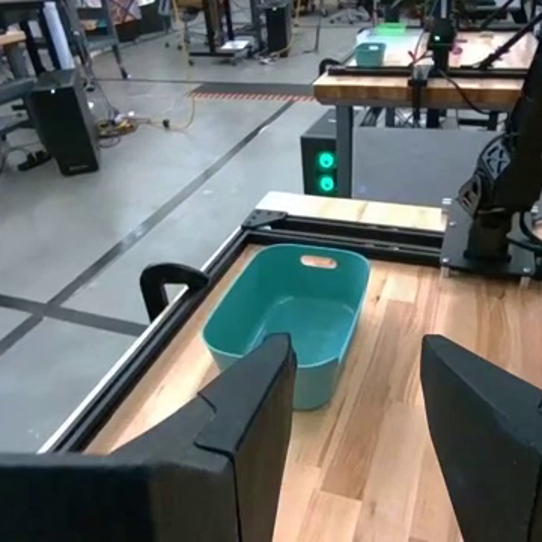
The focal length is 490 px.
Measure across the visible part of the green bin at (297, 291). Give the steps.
True size ≈ 15.8 cm
Edges: (224, 296), (350, 339)
Apparent size = √((350 − 224)² + (339 − 296)²) = 133 px
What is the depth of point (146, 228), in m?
2.728
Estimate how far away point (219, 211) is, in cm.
285.7
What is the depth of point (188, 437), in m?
0.062
